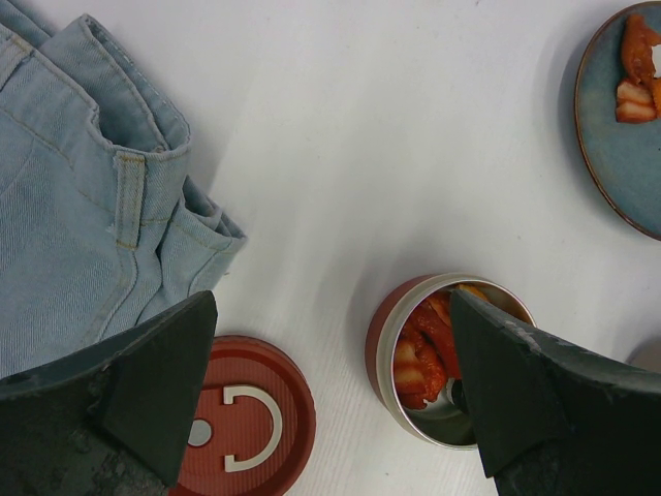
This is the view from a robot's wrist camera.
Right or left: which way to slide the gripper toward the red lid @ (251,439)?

left

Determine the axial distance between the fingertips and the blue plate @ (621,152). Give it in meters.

0.206

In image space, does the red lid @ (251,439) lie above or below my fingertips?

below

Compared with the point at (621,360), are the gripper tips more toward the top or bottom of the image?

top

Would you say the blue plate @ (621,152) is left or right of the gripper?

right

